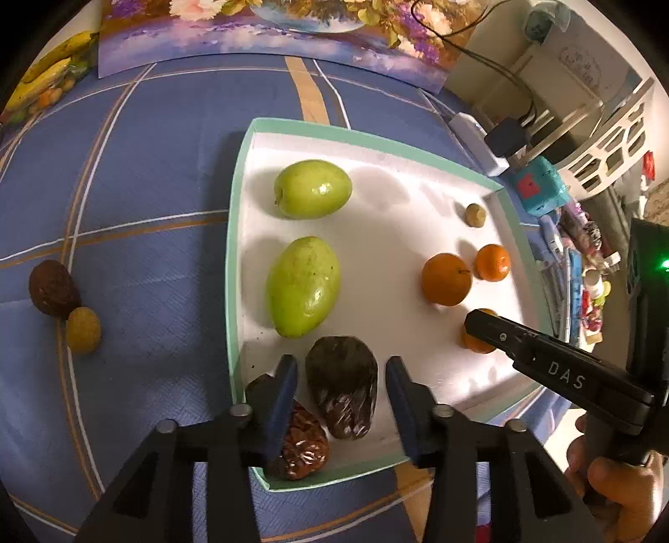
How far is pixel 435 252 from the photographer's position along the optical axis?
0.201m

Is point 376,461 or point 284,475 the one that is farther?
point 376,461

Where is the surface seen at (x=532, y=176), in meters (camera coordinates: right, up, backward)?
(0.311, 0.187, -0.291)

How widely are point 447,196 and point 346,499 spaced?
0.278 meters

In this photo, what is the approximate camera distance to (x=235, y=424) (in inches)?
2.67

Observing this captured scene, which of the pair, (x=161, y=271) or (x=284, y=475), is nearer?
(x=284, y=475)

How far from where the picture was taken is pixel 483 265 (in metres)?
0.201

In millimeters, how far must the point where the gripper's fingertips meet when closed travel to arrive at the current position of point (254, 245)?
83

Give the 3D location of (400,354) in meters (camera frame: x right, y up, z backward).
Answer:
(0.040, -0.040, -0.161)

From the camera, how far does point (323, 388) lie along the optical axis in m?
0.115

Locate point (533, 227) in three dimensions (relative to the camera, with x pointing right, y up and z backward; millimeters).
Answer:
(316, 106, -318)

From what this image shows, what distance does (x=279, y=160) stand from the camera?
17.3cm

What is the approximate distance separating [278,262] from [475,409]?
179 mm

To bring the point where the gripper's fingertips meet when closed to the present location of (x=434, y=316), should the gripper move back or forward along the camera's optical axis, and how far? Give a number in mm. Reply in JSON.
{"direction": "forward", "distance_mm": 50}

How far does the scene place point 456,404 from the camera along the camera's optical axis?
0.166m

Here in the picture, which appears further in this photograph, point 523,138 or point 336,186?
point 523,138

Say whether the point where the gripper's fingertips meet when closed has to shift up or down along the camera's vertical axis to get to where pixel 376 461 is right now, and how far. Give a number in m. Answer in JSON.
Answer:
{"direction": "down", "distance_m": 0.057}

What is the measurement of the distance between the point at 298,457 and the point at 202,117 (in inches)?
10.11

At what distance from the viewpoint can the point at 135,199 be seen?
12.7 centimetres

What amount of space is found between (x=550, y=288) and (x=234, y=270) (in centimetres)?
38.8

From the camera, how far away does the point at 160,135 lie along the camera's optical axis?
144 millimetres

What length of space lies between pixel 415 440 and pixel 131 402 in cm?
14.0

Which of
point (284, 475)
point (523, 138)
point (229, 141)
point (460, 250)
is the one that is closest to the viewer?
point (284, 475)

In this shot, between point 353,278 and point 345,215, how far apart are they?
0.049m

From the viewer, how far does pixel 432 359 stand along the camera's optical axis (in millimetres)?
169

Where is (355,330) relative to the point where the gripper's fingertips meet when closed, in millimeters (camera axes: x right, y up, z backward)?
(11, 12, -24)

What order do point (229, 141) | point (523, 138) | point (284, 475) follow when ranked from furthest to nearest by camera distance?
point (523, 138), point (229, 141), point (284, 475)
